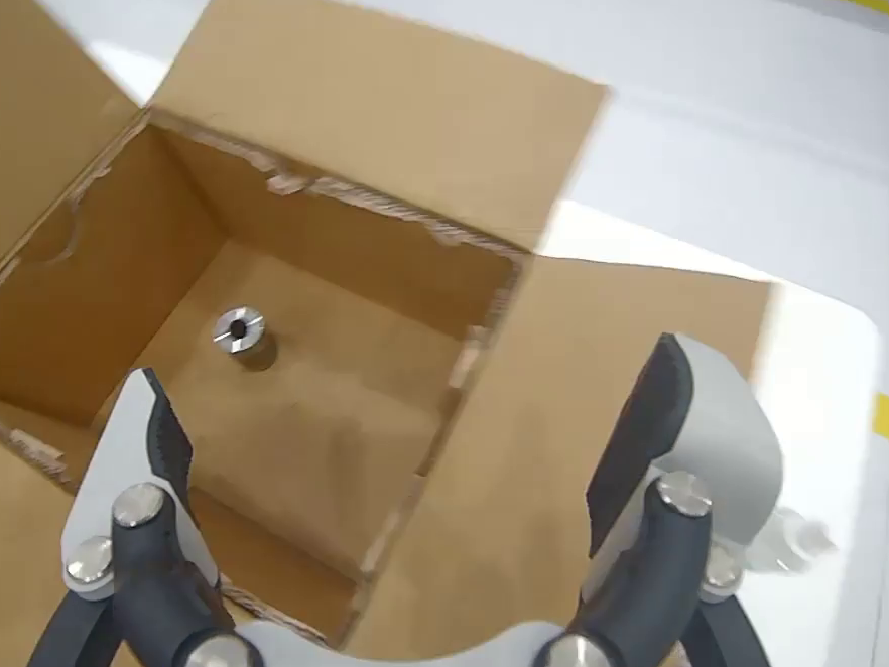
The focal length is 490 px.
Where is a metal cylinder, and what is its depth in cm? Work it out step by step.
Pixel: (241, 331)
Edges: (224, 314), (273, 363)
Apparent span = √((273 − 224)² + (363 − 314)²) = 69 px
Actual span ≈ 5.8 cm
Depth = focal length × actual span / apparent span = 490 × 5.8 / 69 = 41.2 cm
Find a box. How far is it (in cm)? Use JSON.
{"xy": [362, 176], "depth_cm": 31.4}
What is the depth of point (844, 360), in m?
0.410
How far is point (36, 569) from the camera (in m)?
0.214
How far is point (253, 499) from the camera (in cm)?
37.9
